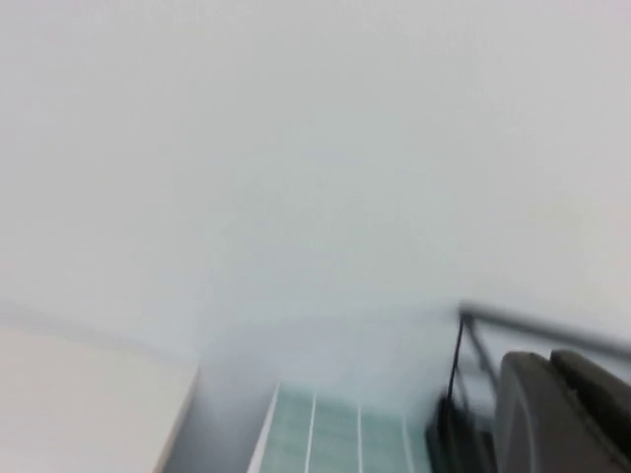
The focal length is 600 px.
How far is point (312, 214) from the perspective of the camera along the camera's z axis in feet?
1.602

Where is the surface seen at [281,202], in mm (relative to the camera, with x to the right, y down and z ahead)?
(-30, -32, 486)

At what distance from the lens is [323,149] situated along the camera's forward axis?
47.0cm

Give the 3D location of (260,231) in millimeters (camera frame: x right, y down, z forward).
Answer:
(-47, -9, 496)

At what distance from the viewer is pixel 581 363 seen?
4.20 inches

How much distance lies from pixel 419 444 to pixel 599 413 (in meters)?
0.457

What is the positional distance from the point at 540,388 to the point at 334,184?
38.9 cm

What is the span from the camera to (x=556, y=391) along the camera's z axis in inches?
3.75

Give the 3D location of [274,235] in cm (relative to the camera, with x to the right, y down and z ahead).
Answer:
(-3.6, -0.6, 49.6)

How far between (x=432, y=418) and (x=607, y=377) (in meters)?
0.462

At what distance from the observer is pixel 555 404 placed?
3.60 inches

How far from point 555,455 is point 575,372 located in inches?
1.09

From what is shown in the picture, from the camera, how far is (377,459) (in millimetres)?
486

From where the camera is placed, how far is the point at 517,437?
10.3 centimetres

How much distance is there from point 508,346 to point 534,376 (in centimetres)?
44.0

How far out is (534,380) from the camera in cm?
9.9

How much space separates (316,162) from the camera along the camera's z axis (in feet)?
1.554

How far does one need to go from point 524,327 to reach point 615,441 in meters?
0.445
